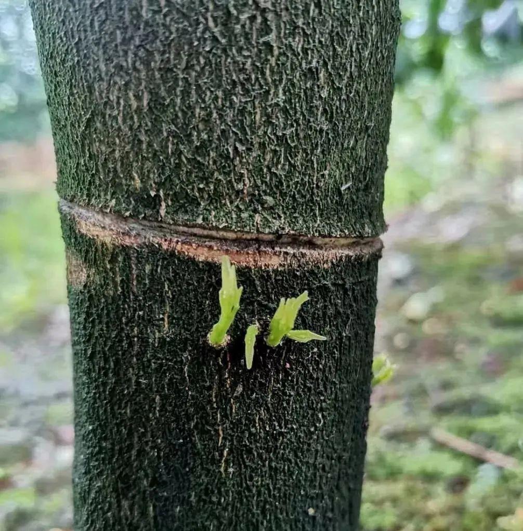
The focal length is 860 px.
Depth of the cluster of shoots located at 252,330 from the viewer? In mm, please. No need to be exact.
223
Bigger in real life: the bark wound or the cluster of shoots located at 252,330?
bark wound
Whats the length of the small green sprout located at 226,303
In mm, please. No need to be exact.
23
